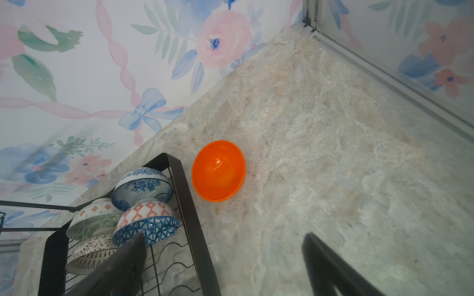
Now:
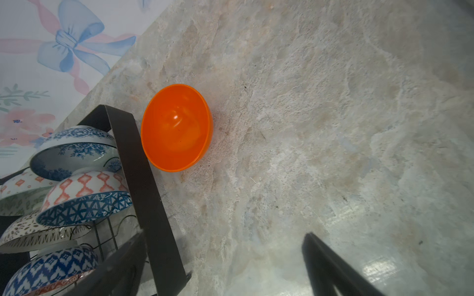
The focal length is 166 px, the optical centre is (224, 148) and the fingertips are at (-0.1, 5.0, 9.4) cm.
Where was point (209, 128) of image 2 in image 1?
[244, 170]
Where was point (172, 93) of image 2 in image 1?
[217, 145]
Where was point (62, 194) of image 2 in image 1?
[137, 214]
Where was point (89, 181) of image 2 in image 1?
[154, 207]
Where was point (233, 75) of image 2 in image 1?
[257, 135]
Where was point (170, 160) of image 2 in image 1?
[213, 193]
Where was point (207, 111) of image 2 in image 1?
[243, 159]
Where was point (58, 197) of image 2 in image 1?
[134, 217]
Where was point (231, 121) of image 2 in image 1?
[257, 166]
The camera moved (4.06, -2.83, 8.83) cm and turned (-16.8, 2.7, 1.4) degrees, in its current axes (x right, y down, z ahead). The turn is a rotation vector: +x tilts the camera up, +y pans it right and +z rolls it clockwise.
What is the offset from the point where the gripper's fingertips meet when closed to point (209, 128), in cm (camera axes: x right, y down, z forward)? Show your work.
In image 1: (244, 170)
Lens distortion: small
With the camera's turn undone = (244, 170) rotated by (16.8, -2.7, -1.4) degrees = (236, 121)
Disparity in x = 236 - 209 = 27 px
Pixels from centre = 236 - 224 = 12 px
Depth = (focal length * move right - pixels from centre * move ahead) / disparity = (166 * 4.06 - 12 * 8.83) / 27 = (673.96 - 105.96) / 27 = 568 / 27 = 21.0 cm
Right of the camera = (x - centre x) * depth / focal length = (209 - 224) * 21.0 / 166 = -1.9 cm
Down from the camera = (y - centre y) * depth / focal length = (128 - 148) * 21.0 / 166 = -2.5 cm
Offset = (right, down, depth) - fingertips = (-1.9, -2.5, 21.0) - (-0.1, 5.0, 9.4) = (-1.8, -7.5, 11.6) cm
Between the fingers? no
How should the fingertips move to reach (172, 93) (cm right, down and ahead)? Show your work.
In image 1: (217, 145)
Lens distortion: small
With the camera's turn undone = (217, 145) rotated by (16.8, -2.7, -1.4) degrees = (208, 95)
Disparity in x = 208 - 172 = 36 px
Pixels from centre = 208 - 224 = -16 px
Depth = (focal length * move right - pixels from centre * move ahead) / disparity = (166 * 4.06 - (-16) * 8.83) / 36 = (673.96 - (-141.28)) / 36 = 815.24 / 36 = 22.6 cm
Right of the camera ≈ -7.0 cm
Down from the camera ≈ -7.1 cm
Offset = (right, down, depth) - fingertips = (-7.0, -7.1, 22.6) - (-0.1, 5.0, 9.4) = (-6.9, -12.1, 13.2) cm
Between the fingers? no
